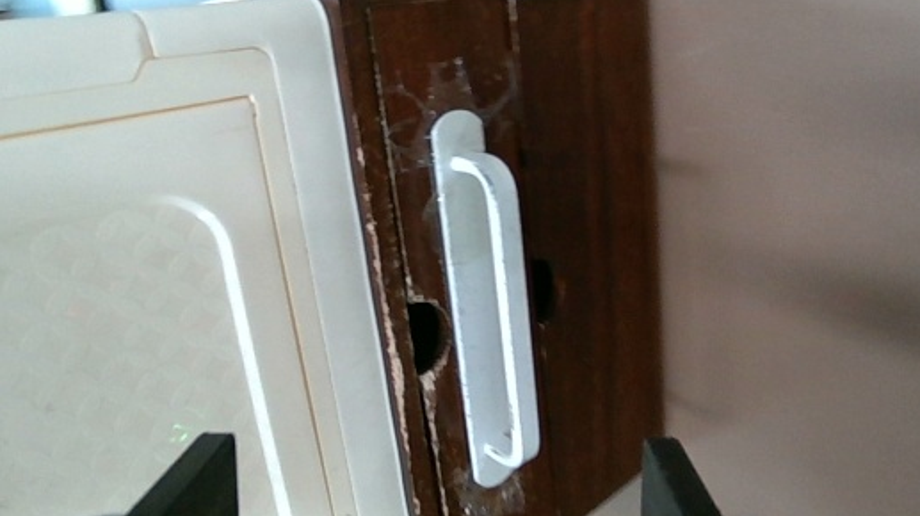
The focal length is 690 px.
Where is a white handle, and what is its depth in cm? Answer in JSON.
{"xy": [477, 203], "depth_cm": 34.0}
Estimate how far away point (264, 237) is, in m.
0.296
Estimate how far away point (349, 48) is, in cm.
29.8
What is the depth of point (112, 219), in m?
0.259
